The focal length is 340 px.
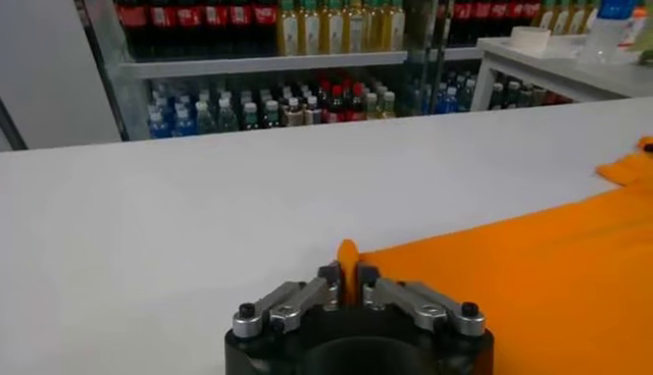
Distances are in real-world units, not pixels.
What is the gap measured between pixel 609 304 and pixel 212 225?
0.936 feet

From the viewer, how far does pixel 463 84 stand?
1.330 meters

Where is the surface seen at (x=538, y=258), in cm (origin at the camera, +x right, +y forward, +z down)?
(15.3, 24.4, 5.0)

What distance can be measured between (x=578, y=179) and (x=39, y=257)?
47.9 centimetres

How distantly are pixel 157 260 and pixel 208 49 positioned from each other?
913 mm

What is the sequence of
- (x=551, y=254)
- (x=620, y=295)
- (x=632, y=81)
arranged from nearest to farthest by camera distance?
(x=620, y=295) < (x=551, y=254) < (x=632, y=81)

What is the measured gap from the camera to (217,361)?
0.589 ft

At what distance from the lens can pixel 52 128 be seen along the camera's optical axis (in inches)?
34.84

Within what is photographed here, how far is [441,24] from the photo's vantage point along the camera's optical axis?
41.11 inches

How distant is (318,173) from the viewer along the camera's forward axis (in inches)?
13.44

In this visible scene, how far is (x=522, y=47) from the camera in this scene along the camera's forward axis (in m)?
0.943

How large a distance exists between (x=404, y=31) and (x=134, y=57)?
849 millimetres

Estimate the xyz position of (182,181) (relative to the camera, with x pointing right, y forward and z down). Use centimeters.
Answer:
(-14.3, 32.4, -0.9)

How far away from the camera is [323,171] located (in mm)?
345

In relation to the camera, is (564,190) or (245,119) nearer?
(564,190)

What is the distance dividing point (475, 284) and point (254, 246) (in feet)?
0.526

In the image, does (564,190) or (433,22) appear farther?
(433,22)

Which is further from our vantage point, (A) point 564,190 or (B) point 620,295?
(A) point 564,190

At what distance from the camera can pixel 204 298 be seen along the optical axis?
0.213 metres

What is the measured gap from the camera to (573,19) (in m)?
1.275

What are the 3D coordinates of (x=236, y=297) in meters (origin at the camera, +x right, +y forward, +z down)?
(-0.060, 0.215, 0.068)

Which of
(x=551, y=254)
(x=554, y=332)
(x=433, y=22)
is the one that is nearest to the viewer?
(x=554, y=332)

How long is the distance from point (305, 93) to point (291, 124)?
5.38 inches
